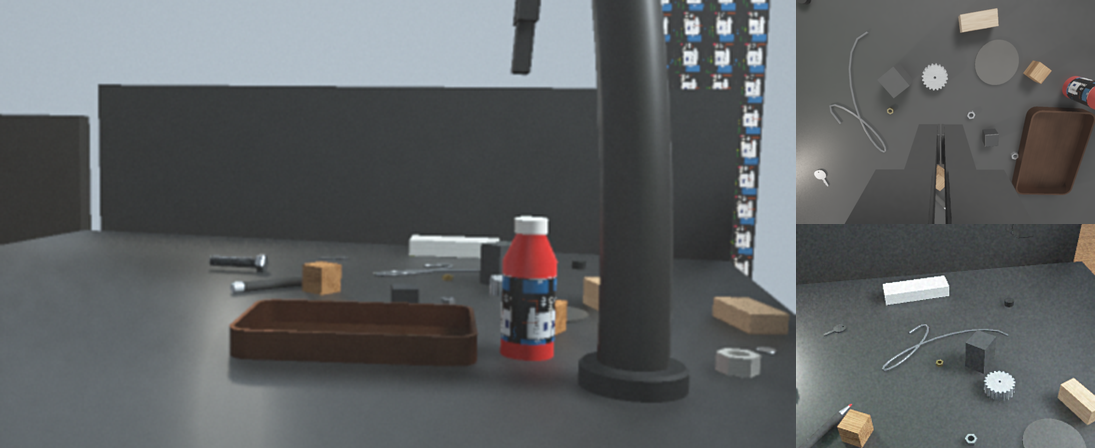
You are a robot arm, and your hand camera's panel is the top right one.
Operator: Estimate, in the real 3D scene, the distance from the spot at (x=835, y=173) to the block at (x=978, y=20).
Robot: Around 0.482 m.
Operator: Let me know the depth of the cube at (x=990, y=137).
Robot: Around 0.443 m.
Operator: Say which is more distant from the camera: the nut at (x=972, y=116) or the block at (x=978, y=20).
Robot: The nut.
Operator: Of the spot at (x=883, y=130) and the spot at (x=956, y=17), which sits deeper in the scene?
Robot: The spot at (x=883, y=130).
Operator: Would you say the gear at (x=935, y=81) lies more than 0.2 m from where the camera is? Answer yes or no.
Robot: Yes.
Operator: Find the depth of the coaster at (x=996, y=62).
Robot: Around 0.412 m.
Operator: What's the z-distance of the spot at (x=918, y=22) from the camera?
Robot: Around 0.383 m.
Operator: Which one is closer up, the spot at (x=1052, y=217) or the spot at (x=1053, y=11)?
Robot: The spot at (x=1053, y=11).
